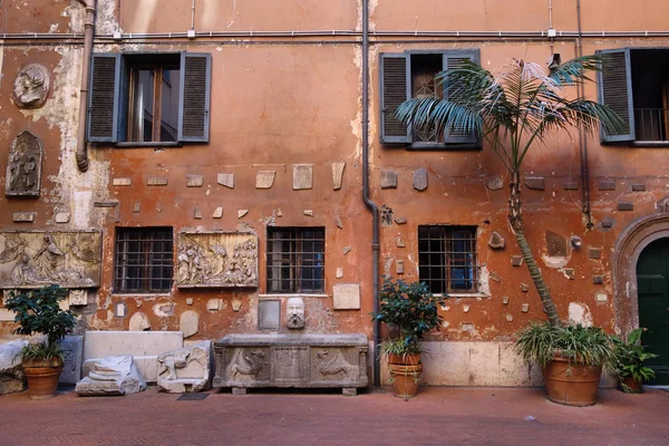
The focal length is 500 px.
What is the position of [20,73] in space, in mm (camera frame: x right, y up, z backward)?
(-5152, 2461, -8281)

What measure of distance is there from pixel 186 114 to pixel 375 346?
471cm

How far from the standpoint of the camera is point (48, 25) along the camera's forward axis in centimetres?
841

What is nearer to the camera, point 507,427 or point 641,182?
point 507,427

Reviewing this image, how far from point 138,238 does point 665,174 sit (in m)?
8.36

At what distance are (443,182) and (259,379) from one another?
4.05m

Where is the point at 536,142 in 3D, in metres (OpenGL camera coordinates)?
(3.20, 1.28, -7.98)

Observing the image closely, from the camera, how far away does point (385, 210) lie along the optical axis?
7.93m

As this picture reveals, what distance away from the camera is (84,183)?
809 cm

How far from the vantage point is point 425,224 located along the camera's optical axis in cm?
789

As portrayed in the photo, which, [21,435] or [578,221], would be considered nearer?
[21,435]

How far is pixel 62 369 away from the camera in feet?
24.3

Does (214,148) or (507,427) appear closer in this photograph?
(507,427)

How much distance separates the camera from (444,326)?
25.2ft

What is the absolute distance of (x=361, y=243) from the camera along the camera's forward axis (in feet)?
25.9

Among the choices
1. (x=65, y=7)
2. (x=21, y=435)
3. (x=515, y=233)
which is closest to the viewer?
(x=21, y=435)

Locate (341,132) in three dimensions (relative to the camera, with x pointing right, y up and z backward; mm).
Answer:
(116, 1456, -8086)

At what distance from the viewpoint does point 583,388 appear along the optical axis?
6.48m

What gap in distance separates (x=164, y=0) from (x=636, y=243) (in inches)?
334

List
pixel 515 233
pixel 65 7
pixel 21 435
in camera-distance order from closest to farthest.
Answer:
pixel 21 435
pixel 515 233
pixel 65 7

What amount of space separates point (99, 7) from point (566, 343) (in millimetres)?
8840

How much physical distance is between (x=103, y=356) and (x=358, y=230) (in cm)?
437

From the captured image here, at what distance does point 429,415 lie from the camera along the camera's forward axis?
6.15 m
